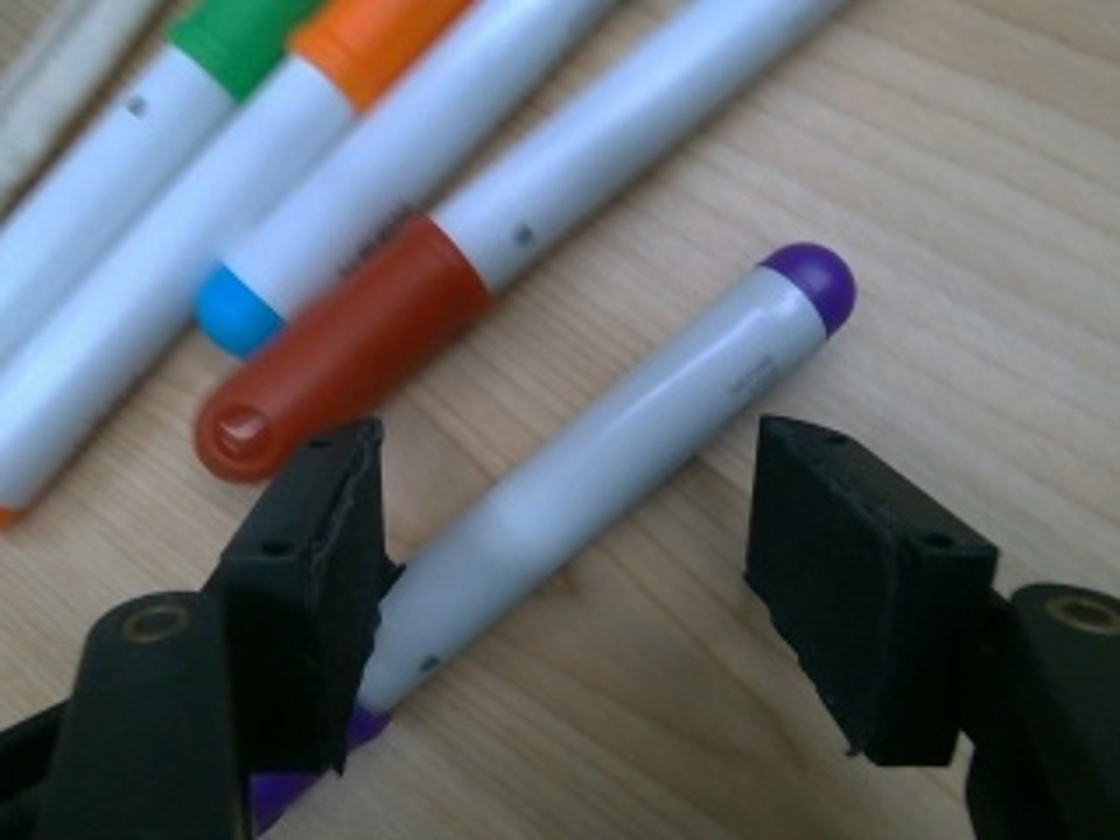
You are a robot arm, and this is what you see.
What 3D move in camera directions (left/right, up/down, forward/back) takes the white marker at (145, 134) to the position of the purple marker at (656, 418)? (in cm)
7.5 right, then 4.3 down, then 1.2 back

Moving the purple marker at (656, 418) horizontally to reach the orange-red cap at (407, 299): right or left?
left

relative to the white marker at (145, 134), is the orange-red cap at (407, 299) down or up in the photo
down

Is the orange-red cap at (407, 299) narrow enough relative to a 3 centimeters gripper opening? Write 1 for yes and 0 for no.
1

